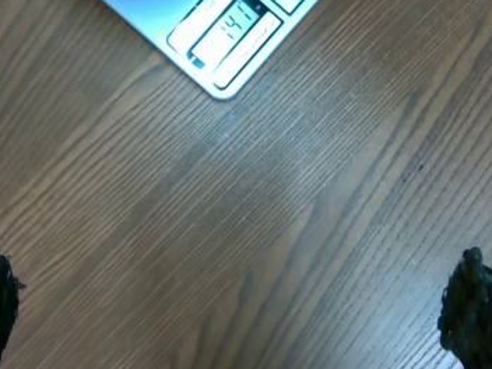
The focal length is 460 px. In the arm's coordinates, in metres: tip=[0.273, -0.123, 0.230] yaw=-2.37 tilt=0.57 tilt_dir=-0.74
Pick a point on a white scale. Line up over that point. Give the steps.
White scale: pixel (215, 21)
Going straight down, the gripper lands at: (249, 206)
Gap right in the picture ~ -0.024 m
Gap up in the picture ~ 0.130 m
Picture right, in the arm's axes = (cos(yaw), sin(yaw)) = (cos(-2.37), sin(-2.37)) = (-0.717, -0.697)
Picture up, in the arm's axes = (-sin(yaw), cos(yaw)) = (0.697, -0.717)
Move = gap right * picture right + gap up * picture up = -0.024 * (-0.717, -0.697) + 0.130 * (0.697, -0.717) = (0.108, -0.076) m
New position = tip + move = (0.273, -0.123) + (0.108, -0.076) = (0.381, -0.199) m
Length of the move = sqrt(0.108**2 + (-0.076)**2) = 0.132 m
Lined up already (within 0.02 m)? 0.132 >= 0.02, so no
